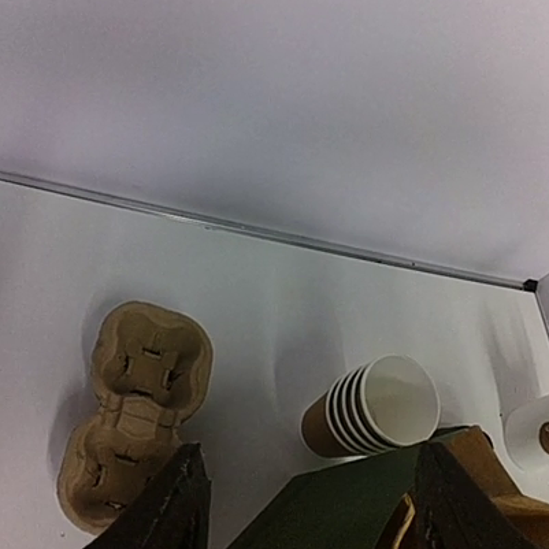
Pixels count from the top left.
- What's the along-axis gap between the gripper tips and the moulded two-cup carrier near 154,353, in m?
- About 0.268 meters
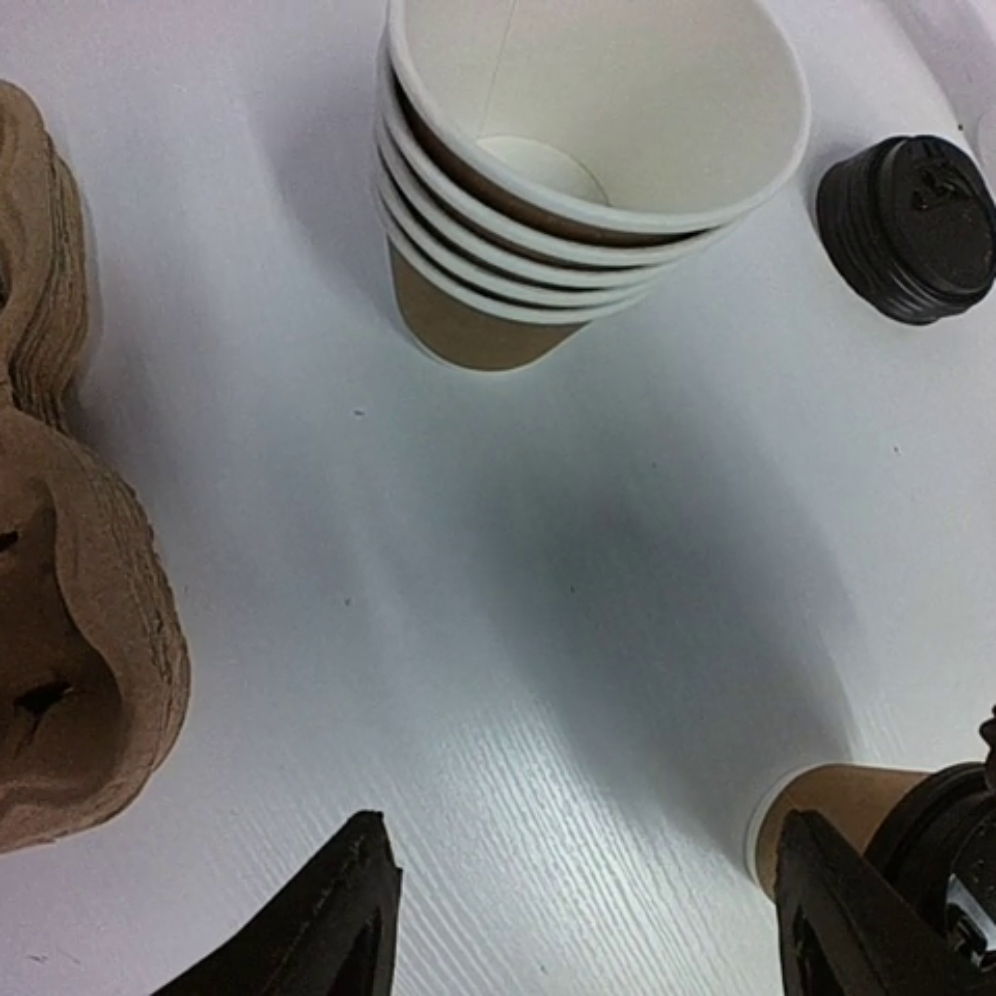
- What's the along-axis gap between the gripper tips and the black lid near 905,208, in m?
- About 0.242 meters
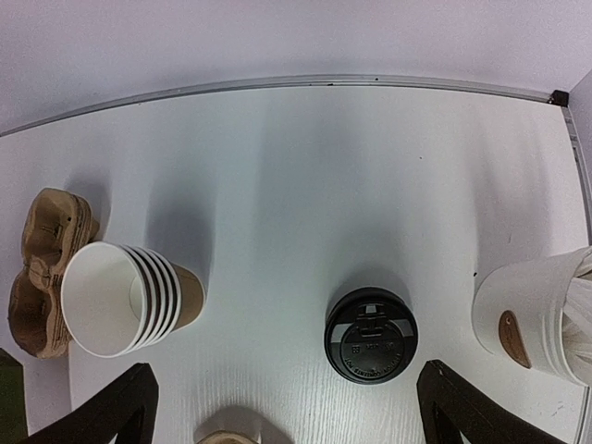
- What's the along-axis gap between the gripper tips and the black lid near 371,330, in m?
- About 0.138 meters
